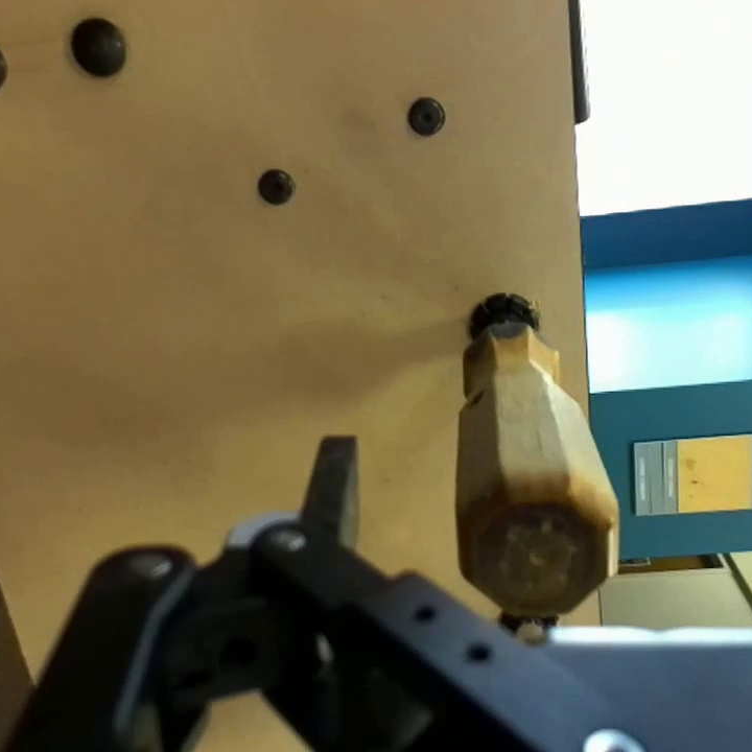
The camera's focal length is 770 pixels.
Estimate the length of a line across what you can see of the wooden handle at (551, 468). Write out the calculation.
True size ≈ 3.4 cm
Edges: (456, 468), (604, 468)
Size in the image = 604 - 456 = 148 px
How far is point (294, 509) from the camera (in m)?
0.366
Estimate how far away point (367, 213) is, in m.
0.315
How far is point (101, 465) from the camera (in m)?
0.365
